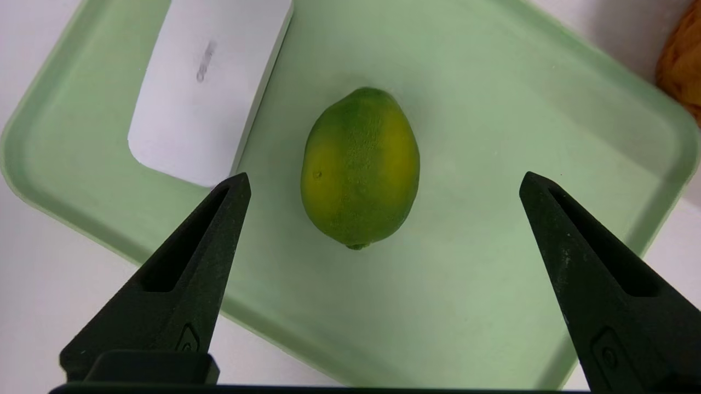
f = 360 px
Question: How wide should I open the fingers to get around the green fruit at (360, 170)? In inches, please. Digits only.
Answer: 2.3

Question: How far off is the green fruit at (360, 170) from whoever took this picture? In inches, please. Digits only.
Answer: 6.5

